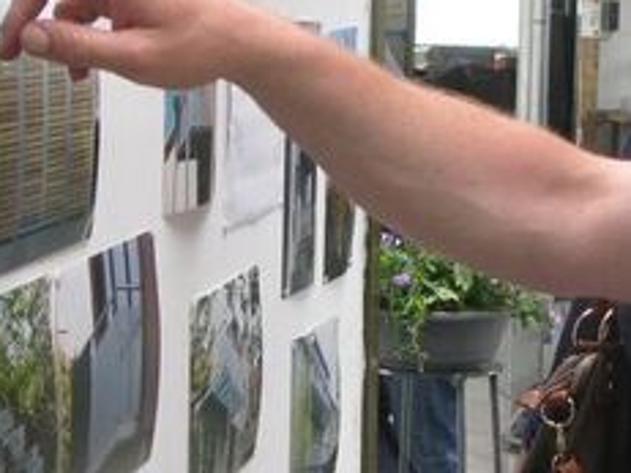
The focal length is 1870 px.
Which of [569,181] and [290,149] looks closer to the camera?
[569,181]

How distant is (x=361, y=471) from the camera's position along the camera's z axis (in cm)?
220

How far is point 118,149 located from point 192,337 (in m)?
0.23

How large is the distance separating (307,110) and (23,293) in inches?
8.5

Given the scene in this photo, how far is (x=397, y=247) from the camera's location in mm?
3747

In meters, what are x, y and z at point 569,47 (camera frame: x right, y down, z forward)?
(1.52, -1.13, 11.10)

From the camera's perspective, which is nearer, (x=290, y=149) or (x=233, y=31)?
(x=233, y=31)

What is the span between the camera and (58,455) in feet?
4.29

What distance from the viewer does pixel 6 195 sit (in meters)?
1.19

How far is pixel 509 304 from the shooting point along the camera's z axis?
3.95 m

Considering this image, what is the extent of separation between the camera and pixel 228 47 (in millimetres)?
1186

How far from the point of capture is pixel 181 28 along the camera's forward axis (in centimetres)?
115

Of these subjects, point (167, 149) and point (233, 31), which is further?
point (167, 149)

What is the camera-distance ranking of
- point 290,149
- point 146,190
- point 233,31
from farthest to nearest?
point 290,149 → point 146,190 → point 233,31

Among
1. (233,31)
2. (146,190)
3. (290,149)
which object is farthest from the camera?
(290,149)

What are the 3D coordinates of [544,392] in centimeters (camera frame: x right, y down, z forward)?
(25, 17, 200)

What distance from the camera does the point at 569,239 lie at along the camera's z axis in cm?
139

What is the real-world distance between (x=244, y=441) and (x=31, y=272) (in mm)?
528

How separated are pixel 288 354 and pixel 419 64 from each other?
968 centimetres

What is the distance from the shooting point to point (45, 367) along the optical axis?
127 cm

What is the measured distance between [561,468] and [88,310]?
79cm

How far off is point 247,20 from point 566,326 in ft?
3.36

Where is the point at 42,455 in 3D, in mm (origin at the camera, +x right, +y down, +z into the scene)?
(-180, 145, 1280)
